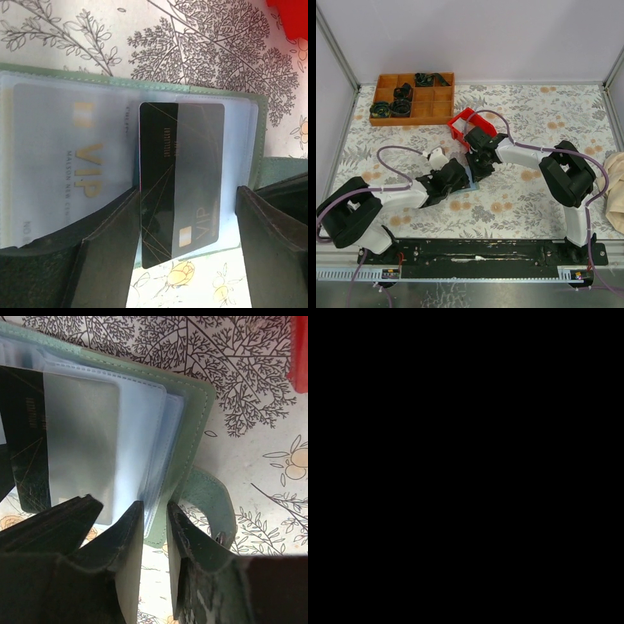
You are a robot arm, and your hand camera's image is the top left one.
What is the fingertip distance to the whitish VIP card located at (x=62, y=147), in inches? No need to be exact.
3
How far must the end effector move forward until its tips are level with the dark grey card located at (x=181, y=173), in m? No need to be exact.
0.01
